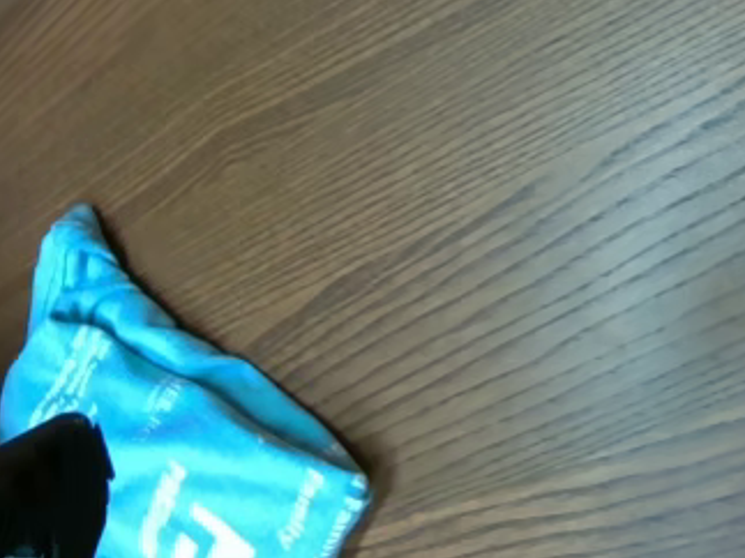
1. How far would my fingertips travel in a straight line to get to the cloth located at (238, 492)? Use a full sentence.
From the fingertips, the distance to the cloth located at (238, 492) comes to 0.31m.
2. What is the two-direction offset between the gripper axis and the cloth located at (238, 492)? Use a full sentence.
The sideways and vertical offset from the gripper's axis to the cloth located at (238, 492) is 0.11m to the left and 0.22m down.
